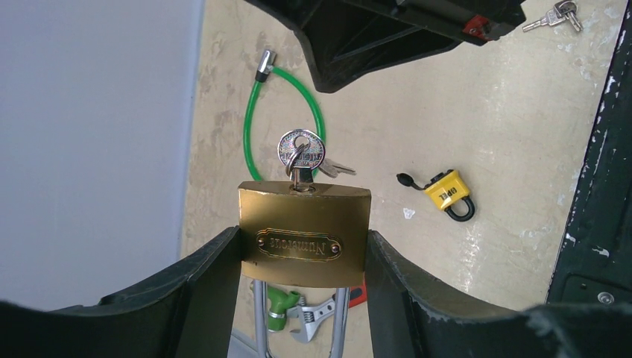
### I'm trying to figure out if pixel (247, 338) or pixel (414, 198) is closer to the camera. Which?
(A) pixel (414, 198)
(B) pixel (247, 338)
(A)

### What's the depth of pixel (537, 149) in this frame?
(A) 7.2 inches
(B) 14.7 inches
(B)

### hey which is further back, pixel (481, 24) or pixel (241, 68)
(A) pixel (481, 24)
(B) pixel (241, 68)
(B)

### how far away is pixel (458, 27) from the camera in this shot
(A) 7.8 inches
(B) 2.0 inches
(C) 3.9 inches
(C)

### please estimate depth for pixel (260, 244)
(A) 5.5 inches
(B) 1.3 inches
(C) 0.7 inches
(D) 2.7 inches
(A)

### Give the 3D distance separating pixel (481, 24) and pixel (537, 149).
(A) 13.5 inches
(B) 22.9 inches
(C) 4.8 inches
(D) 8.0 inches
(A)

